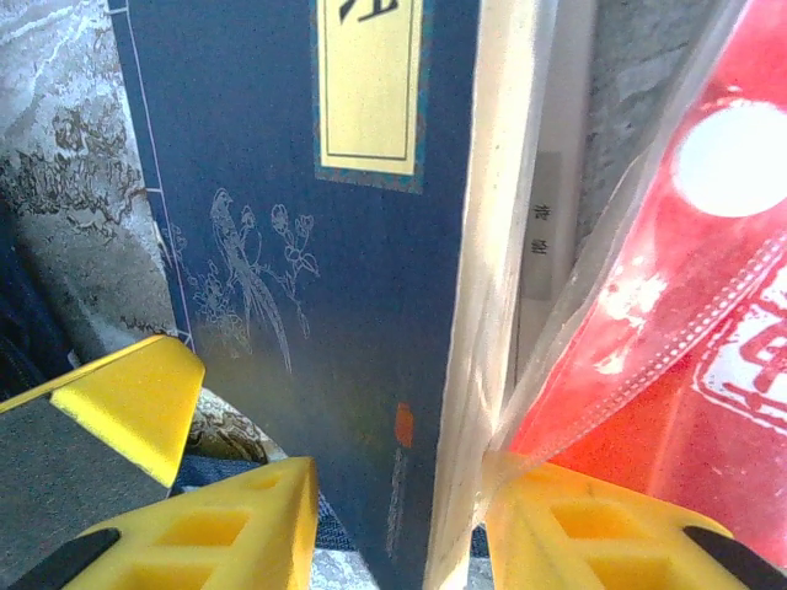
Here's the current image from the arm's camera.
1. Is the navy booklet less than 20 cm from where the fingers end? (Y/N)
Y
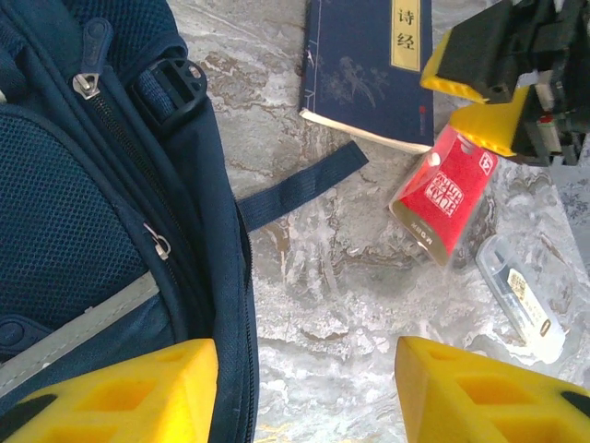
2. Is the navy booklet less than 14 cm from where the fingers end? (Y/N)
N
